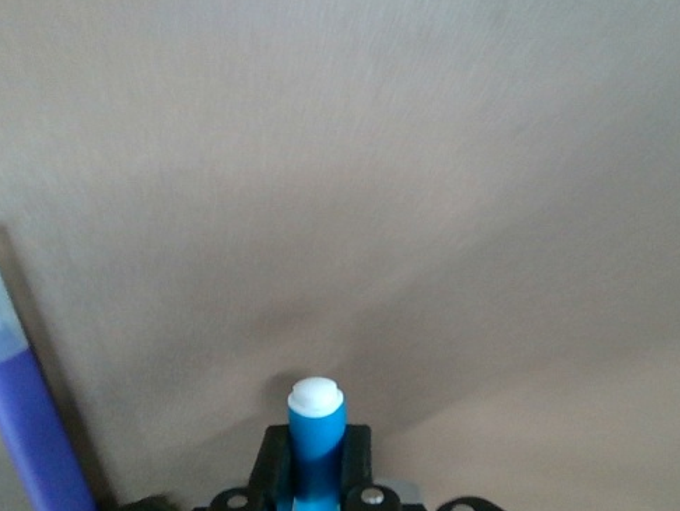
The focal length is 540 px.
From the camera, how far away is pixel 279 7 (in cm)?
14.8

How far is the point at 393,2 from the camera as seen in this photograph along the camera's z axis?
150 mm

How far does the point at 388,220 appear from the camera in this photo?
164mm

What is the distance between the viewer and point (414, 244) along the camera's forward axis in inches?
6.56

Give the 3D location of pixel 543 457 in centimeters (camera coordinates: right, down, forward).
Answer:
(7.2, 7.1, 18.8)

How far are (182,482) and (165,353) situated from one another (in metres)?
0.05

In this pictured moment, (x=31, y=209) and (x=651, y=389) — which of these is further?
(x=651, y=389)

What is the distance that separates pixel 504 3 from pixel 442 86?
2.9 cm

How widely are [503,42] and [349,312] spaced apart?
0.09 meters

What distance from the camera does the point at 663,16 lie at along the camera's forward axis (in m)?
0.16

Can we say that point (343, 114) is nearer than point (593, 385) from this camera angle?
Yes

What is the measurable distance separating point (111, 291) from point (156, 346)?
21 millimetres

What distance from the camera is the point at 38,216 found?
0.512ft

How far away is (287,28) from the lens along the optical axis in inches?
5.90

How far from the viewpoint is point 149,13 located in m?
0.15

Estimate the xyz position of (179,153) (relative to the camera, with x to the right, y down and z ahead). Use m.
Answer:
(-0.046, -0.029, 0.155)

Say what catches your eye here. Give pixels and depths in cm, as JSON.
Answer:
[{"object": "blue marker", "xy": [315, 427], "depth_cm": 14.3}]

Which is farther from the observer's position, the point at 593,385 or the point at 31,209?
the point at 593,385
